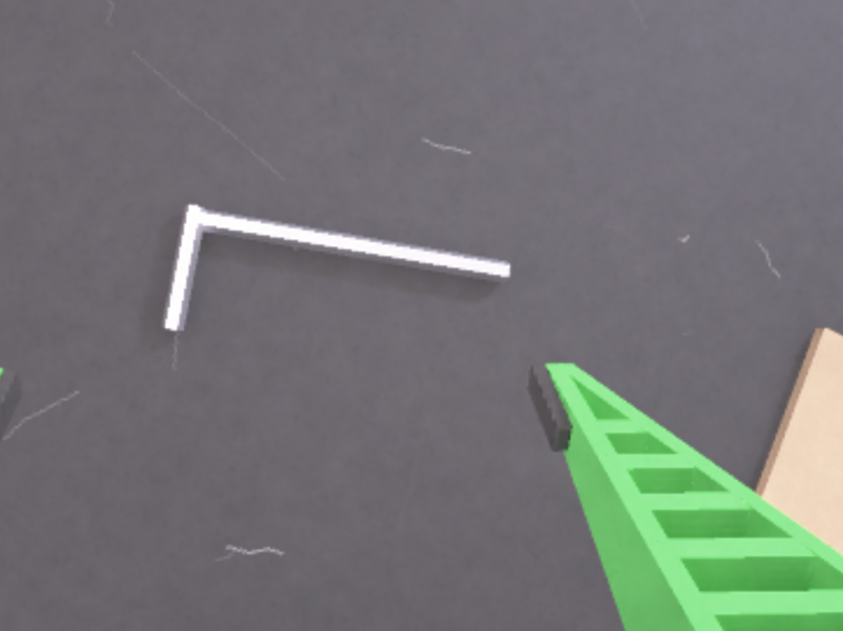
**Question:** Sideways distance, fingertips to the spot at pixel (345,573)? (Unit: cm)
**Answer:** 1.5 cm to the right.

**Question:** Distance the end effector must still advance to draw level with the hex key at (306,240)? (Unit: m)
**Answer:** 0.083 m.

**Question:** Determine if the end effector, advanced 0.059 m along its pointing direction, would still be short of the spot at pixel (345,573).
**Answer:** Nope.

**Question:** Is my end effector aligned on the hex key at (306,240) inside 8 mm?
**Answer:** Nope.

